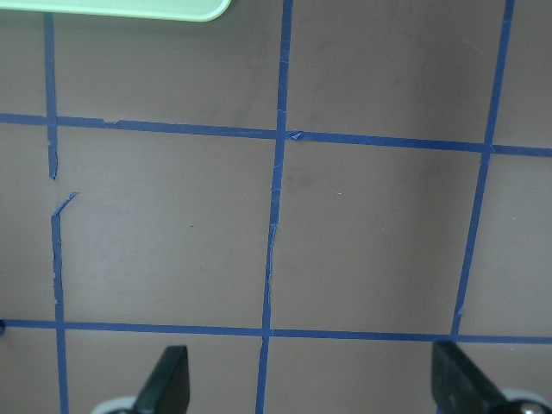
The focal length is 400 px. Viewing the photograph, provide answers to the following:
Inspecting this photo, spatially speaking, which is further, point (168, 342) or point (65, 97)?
point (168, 342)

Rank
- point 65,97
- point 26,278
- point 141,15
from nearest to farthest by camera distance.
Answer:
point 141,15 < point 65,97 < point 26,278

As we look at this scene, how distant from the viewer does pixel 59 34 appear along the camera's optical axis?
40.4cm

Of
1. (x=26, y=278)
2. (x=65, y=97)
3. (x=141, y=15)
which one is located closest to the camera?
(x=141, y=15)

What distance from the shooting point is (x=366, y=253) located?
0.471 metres

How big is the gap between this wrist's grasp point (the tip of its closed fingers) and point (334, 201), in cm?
30.7

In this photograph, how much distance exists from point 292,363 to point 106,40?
1.385 ft

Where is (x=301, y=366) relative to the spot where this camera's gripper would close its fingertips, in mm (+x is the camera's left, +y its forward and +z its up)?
(-18, 338, -140)

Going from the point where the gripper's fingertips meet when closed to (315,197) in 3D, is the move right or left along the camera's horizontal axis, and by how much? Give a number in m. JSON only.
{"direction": "right", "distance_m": 0.031}

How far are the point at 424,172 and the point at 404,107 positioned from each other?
77 millimetres

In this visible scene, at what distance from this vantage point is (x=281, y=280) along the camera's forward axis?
1.551 feet

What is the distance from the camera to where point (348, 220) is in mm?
462

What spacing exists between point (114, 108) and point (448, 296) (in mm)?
442

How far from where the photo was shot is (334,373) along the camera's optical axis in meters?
0.503

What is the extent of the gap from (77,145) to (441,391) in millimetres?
419

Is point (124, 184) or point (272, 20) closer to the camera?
point (272, 20)

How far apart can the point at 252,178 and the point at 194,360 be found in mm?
236

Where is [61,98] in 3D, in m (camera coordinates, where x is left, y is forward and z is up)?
(0.225, 0.417, 0.115)

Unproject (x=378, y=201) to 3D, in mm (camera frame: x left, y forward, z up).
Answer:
(-116, 459, 8)

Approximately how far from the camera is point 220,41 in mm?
413

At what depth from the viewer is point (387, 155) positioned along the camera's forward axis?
44.8 centimetres

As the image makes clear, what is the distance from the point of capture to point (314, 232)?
0.463 metres

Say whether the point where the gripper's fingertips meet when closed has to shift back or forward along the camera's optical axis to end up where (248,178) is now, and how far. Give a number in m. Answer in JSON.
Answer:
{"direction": "forward", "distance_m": 0.285}

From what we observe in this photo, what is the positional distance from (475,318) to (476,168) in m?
0.189

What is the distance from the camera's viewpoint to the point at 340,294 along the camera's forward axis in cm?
48.1

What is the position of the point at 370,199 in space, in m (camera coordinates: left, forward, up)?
(-0.107, 0.458, 0.010)

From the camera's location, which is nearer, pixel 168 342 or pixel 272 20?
pixel 272 20
